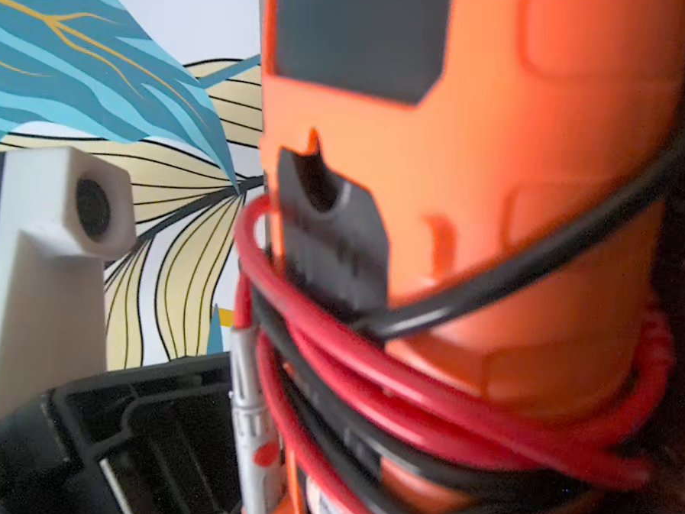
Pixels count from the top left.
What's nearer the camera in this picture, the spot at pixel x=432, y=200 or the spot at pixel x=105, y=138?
It looks like the spot at pixel x=432, y=200 is nearer.
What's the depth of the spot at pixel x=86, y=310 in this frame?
It's roughly 0.195 m from the lens.
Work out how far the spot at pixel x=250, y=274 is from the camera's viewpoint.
Close to 0.093 m.
